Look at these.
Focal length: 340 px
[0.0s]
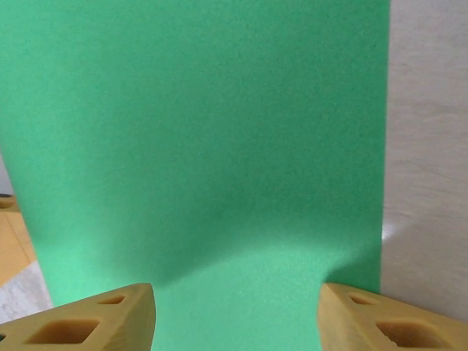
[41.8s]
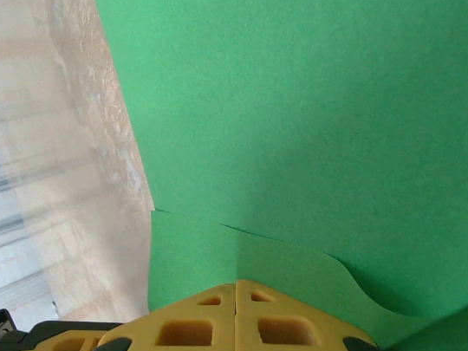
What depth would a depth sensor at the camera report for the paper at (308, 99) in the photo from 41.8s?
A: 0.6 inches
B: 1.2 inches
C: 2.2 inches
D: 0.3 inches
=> C
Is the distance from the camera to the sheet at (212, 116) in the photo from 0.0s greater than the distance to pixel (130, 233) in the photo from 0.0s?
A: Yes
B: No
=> B
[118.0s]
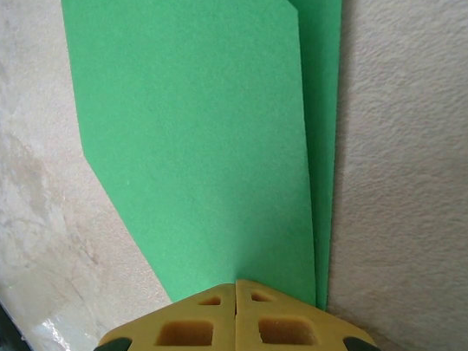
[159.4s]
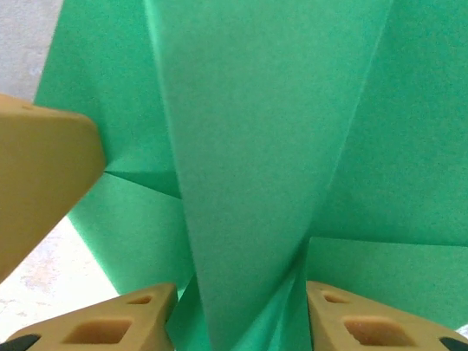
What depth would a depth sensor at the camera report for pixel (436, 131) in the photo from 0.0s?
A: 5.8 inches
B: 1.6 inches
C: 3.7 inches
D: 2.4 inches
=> D
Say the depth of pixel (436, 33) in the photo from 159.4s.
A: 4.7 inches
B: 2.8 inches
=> B
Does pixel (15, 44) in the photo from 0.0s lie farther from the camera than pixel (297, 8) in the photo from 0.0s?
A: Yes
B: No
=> A
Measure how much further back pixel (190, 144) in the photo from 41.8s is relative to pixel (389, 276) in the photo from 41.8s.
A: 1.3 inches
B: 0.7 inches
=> A
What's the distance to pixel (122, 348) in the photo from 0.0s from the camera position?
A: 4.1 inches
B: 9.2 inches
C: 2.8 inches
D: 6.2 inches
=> C
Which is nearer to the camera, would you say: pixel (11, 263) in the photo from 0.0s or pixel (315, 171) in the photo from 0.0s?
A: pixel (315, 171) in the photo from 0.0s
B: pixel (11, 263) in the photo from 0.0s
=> A
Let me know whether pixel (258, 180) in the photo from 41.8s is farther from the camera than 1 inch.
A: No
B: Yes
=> B
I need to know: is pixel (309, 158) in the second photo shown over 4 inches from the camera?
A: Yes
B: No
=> B
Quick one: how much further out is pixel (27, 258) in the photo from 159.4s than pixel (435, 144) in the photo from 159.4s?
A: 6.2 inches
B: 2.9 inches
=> B
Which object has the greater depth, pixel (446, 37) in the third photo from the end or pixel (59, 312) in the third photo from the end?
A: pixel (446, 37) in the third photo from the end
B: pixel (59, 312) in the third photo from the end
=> B
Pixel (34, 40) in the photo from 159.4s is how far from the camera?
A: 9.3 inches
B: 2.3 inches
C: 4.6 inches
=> C
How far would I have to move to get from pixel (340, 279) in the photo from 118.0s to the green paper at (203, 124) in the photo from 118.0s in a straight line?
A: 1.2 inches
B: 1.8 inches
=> B
